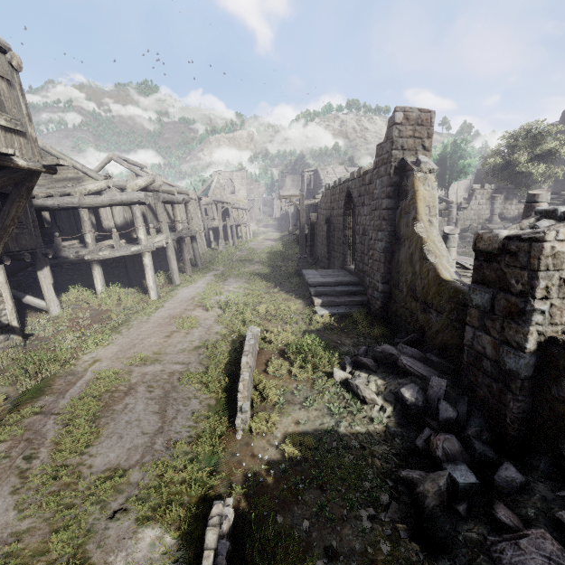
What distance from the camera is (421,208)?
326 inches

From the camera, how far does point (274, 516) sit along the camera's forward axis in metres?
4.40

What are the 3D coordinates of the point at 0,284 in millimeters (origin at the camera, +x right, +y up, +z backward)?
(-9001, -52, -9153)

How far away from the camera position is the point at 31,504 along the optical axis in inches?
174

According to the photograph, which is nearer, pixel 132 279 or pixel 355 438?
pixel 355 438

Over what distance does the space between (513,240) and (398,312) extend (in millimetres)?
5208

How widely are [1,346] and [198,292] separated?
6.87 meters

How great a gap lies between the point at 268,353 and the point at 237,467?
372 cm

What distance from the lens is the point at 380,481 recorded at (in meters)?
4.85

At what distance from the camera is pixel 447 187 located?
119ft

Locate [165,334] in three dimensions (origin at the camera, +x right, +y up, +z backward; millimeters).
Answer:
(-3869, -1731, -9569)

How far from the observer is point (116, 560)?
371cm

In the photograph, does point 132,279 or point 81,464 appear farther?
point 132,279

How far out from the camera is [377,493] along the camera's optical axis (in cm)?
470

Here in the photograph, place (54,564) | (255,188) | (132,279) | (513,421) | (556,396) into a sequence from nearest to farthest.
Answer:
1. (54,564)
2. (556,396)
3. (513,421)
4. (132,279)
5. (255,188)

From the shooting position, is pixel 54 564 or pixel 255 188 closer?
pixel 54 564

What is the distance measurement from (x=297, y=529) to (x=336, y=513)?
2.09 feet

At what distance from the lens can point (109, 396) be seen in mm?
6689

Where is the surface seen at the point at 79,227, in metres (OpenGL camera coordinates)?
(-10.72, 2.92, -15.13)

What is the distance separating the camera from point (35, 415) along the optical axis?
613 centimetres

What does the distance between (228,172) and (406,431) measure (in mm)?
54803

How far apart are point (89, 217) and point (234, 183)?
43979 mm

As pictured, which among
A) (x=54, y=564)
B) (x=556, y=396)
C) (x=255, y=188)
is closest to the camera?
(x=54, y=564)
